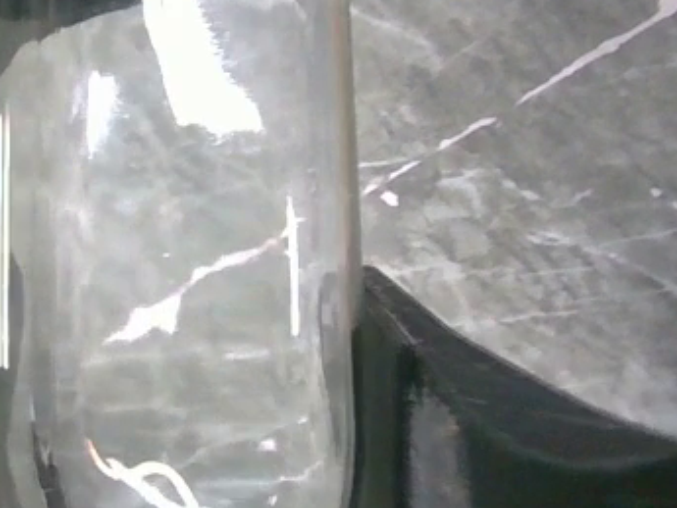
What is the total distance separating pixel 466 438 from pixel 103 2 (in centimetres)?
7.6

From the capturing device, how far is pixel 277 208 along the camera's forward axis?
120 mm

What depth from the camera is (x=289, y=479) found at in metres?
0.119

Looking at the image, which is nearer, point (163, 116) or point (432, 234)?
point (163, 116)

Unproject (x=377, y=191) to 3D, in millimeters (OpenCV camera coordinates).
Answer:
(18, -32, 430)

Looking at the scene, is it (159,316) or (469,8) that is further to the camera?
(469,8)

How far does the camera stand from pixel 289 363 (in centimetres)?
12.0

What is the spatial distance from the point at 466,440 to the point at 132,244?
0.058 meters

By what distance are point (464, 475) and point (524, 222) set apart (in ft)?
1.183

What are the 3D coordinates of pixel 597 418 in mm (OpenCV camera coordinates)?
(24, 15, 86)

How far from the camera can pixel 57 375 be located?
114mm

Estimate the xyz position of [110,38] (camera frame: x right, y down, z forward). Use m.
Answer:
(-0.032, -0.030, 0.113)

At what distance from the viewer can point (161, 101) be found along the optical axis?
0.375 feet

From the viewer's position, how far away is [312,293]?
0.121m

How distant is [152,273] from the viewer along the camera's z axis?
0.115 meters

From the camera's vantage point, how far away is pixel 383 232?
429mm

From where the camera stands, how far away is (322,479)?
0.121m

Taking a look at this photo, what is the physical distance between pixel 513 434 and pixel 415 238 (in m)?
0.355

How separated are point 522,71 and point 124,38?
340 millimetres

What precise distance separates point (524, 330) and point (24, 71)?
341mm

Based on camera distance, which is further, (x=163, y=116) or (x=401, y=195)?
(x=401, y=195)
